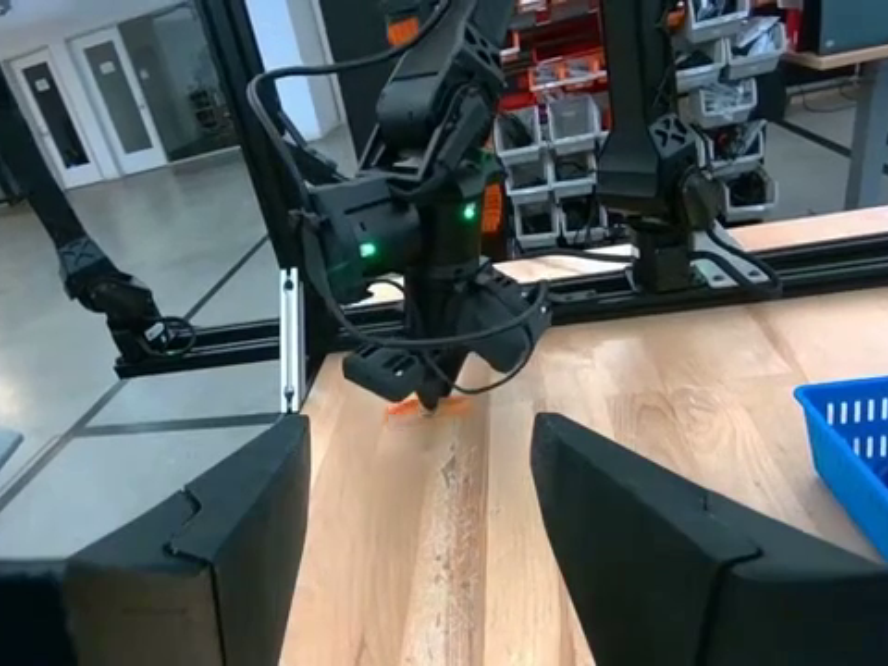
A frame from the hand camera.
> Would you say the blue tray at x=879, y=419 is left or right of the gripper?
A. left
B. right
B
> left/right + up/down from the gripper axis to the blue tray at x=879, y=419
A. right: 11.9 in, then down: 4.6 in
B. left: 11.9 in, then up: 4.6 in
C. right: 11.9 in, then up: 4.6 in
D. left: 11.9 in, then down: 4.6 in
A
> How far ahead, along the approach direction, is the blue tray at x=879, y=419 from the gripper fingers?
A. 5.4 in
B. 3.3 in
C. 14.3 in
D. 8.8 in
D
